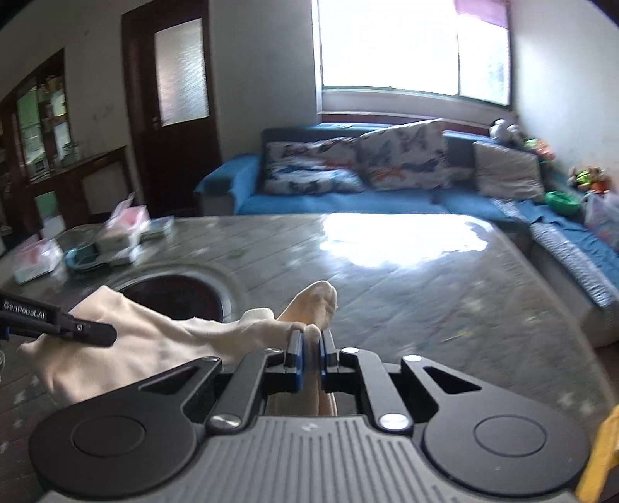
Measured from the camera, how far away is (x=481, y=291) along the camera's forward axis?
1.215 feet

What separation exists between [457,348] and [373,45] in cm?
292.2

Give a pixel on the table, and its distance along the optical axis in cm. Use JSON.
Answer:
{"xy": [425, 290], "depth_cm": 38.1}

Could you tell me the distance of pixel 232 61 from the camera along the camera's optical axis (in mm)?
1710

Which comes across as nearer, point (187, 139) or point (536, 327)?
point (536, 327)

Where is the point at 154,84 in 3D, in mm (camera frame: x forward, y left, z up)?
(1977, 1441, 1702)

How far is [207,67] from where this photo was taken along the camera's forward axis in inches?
69.18

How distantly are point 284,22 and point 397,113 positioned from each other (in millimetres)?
1352

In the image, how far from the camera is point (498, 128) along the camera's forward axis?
1.768 meters

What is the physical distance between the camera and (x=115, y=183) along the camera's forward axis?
2244 mm

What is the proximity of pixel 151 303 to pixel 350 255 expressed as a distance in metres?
0.327

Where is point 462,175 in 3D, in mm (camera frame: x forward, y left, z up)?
(1859, -1152, 690)

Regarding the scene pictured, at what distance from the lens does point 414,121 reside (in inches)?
84.40

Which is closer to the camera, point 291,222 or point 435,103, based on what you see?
point 291,222

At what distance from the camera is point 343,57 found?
2.215 m

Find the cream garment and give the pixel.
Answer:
[147,344]

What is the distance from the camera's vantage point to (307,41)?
64.26 inches

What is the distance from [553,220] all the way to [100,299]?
6.845 ft

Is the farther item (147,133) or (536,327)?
(147,133)
